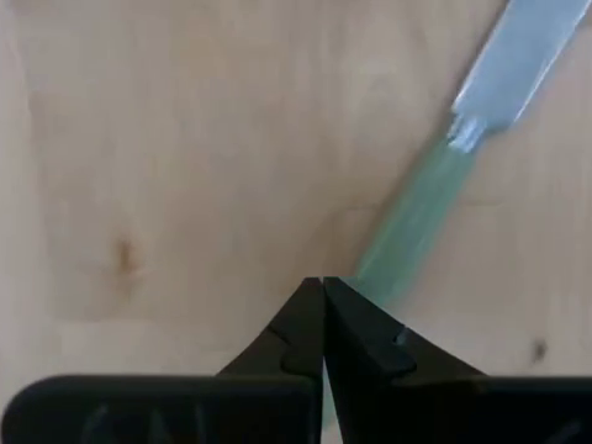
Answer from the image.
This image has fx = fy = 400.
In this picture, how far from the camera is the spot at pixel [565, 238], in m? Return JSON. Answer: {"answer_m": 0.117}
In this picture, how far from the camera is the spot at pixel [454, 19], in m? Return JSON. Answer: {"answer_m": 0.111}
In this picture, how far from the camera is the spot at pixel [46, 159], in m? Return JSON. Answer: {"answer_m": 0.122}
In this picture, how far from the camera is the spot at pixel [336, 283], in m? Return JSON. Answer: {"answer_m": 0.102}
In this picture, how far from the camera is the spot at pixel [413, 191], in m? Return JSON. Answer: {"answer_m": 0.117}
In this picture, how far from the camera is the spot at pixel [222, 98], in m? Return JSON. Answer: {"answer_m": 0.117}
